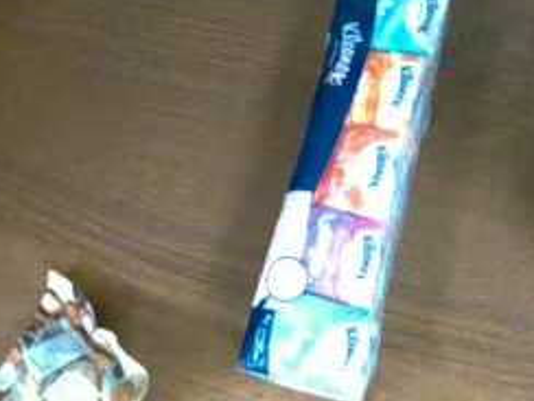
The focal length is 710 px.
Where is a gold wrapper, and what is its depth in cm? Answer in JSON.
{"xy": [66, 388], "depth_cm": 44.4}
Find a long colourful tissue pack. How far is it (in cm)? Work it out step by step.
Pixel: (309, 349)
Endpoints: (295, 169), (406, 196)
Apparent span = sqrt((406 - 295)^2 + (196 - 169)^2) = 114 px
Real span: about 7.0 cm
Distance from the camera = focal length * real span / apparent span = 710 * 7.0 / 114 = 43.6 cm
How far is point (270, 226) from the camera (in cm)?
49.7
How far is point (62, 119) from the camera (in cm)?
56.5
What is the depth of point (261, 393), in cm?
46.5
